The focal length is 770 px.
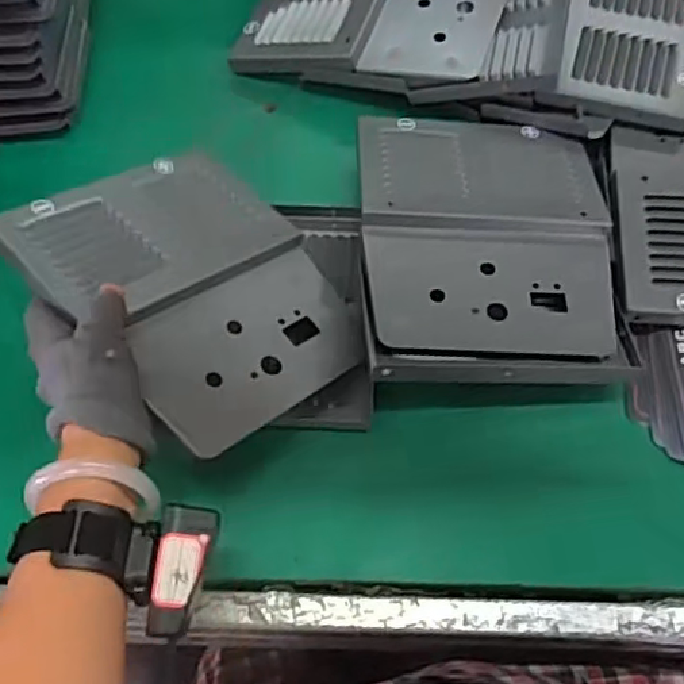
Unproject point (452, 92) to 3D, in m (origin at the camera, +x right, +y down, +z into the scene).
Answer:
(0.091, -0.203, 0.639)

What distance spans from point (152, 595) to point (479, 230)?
32.5cm

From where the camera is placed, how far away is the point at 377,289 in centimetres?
52.3

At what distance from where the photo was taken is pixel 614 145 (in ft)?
2.011

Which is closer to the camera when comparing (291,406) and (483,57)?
(291,406)

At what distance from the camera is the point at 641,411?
533 mm

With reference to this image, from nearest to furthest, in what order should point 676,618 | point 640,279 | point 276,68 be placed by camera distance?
point 676,618
point 640,279
point 276,68

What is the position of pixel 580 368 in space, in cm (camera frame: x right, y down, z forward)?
(16.2, 1.8, 52.1)

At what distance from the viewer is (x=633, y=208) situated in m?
0.564

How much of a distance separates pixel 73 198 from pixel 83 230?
1.31 inches

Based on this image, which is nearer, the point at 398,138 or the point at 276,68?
the point at 398,138

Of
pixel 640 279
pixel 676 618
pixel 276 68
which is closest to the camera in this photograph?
pixel 676 618

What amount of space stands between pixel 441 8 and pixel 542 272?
0.271 meters

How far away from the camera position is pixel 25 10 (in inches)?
23.44

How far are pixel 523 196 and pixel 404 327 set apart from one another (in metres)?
0.148

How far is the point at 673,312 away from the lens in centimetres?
53.2

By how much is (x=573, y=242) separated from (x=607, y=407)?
0.393ft

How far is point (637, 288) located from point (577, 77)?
0.191 metres

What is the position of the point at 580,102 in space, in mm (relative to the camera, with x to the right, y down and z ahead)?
(189, -188, 615)

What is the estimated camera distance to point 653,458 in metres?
0.521

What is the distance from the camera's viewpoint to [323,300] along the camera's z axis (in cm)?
55.9

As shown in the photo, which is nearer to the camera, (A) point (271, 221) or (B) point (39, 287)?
(B) point (39, 287)

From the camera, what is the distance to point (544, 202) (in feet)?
1.869
